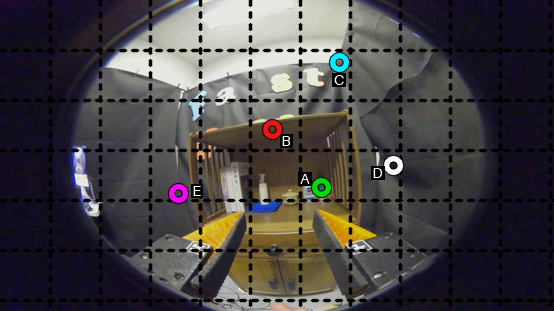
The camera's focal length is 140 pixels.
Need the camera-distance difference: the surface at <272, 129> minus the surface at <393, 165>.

about -231 millimetres

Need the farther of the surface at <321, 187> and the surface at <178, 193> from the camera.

the surface at <178, 193>

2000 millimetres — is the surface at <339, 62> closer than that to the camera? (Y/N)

Y

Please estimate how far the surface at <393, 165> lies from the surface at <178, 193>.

about 1802 millimetres

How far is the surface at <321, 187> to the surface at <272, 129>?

about 431 millimetres

